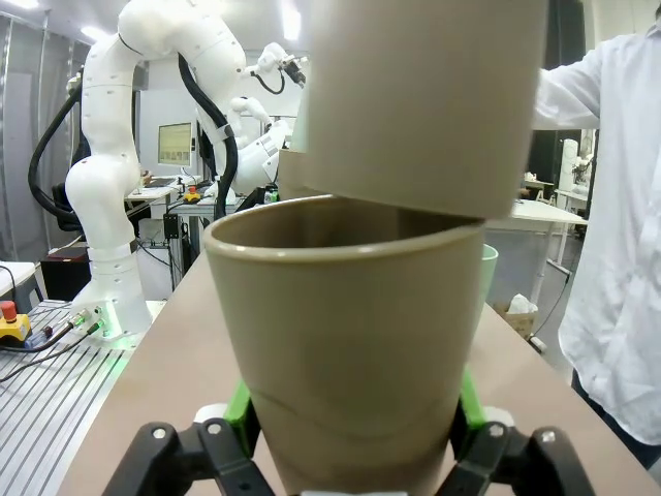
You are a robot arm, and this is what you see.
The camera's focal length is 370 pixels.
What depth does the camera see the point at <194, 181> at?
Answer:
~3.000 m
Would you say the point at <327, 291> or the point at <36, 249> is farther from the camera?
Answer:
the point at <36, 249>
How far does the camera sit from the point at <252, 424>?
Answer:
~0.104 m
From this vantage point, how far off is the point at <597, 481>?
Answer:
~0.259 m
Please compare the point at <262, 35> and the point at <470, 396> and say which is nearer to the camera.
Answer:
the point at <470, 396>
